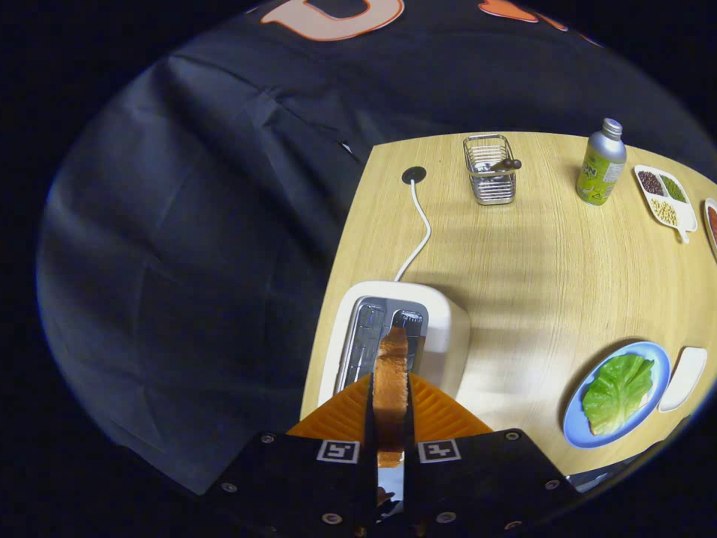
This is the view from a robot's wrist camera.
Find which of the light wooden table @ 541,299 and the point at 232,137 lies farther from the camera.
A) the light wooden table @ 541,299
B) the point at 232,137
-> B)
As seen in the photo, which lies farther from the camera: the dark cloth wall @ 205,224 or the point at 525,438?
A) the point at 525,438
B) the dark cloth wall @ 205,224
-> B)
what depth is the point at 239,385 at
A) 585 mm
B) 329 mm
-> A)
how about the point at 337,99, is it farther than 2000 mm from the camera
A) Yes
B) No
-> B)
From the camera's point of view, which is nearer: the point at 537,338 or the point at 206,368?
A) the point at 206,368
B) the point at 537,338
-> B)
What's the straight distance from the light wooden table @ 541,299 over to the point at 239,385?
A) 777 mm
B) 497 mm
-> A)
